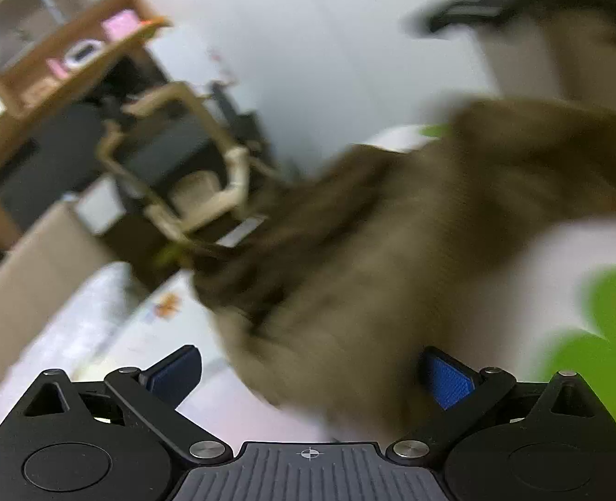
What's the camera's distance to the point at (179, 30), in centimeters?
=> 137.8 cm.
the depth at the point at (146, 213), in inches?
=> 51.2 in.
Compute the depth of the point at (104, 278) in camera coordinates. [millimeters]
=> 1003 mm.
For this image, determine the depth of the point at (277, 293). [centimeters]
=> 26.6 cm.
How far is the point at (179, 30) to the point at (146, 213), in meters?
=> 0.946 m.
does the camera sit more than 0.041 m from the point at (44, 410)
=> Yes.
